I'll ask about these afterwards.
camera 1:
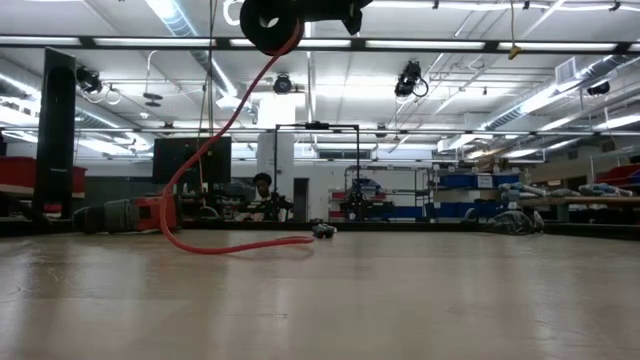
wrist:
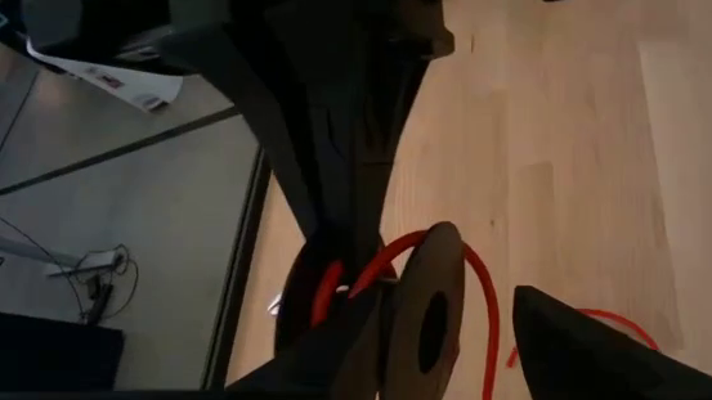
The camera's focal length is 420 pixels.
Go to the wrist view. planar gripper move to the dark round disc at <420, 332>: left 0.008 m, down 0.013 m
